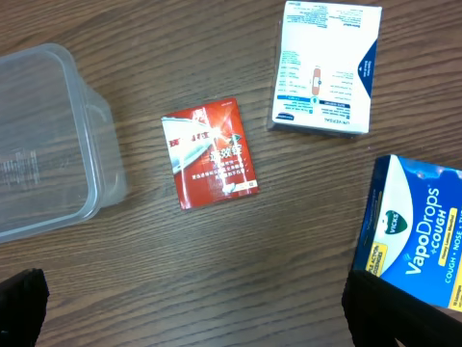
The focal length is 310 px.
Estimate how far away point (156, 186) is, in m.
0.311
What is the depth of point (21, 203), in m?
0.329
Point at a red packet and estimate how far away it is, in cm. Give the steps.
Pixel: (214, 173)
Edge pixels: (198, 106), (220, 199)
Span in the image = sqrt((220 - 198)**2 + (199 - 106)**2) = 96 px
Real span ~ 8.4 cm
Distance from the camera = focal length * real span / span in the image = 310 * 8.4 / 96 = 27.1 cm
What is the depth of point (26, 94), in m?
0.330
